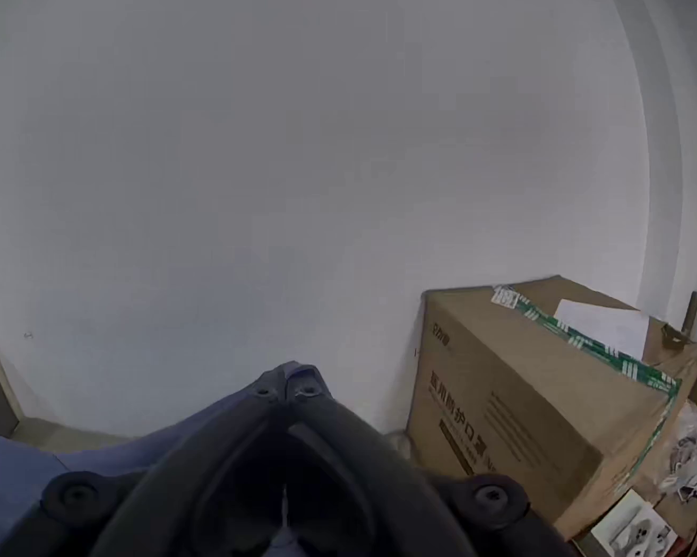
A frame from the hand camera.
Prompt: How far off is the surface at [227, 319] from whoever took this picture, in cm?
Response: 70.5 cm

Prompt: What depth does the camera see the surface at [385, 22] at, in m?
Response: 0.565 m

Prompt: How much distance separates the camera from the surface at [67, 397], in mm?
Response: 674 mm

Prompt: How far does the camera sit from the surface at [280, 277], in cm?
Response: 70.1 cm

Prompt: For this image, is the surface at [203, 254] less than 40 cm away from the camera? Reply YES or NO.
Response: NO

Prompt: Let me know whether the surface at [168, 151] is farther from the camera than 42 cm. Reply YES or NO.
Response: YES

